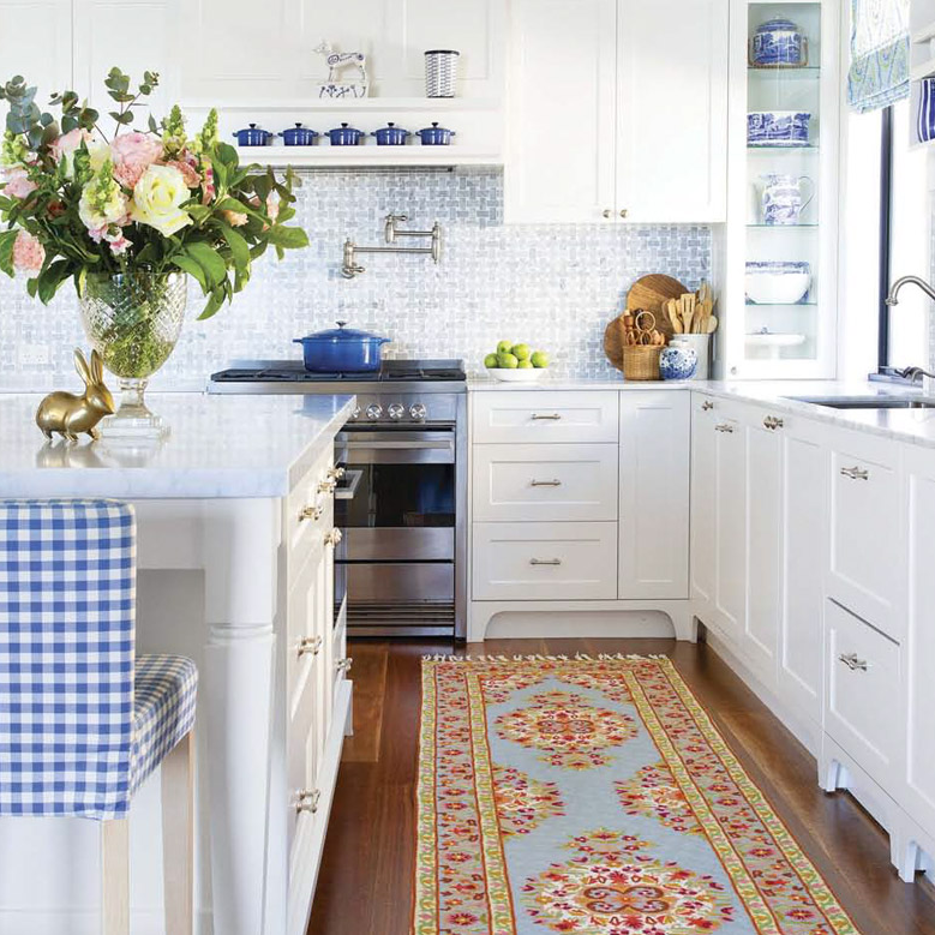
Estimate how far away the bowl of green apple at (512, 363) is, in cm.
531.2
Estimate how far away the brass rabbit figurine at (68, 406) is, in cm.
227.3
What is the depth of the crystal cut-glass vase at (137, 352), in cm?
242.6
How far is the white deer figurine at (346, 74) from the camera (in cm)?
511.7
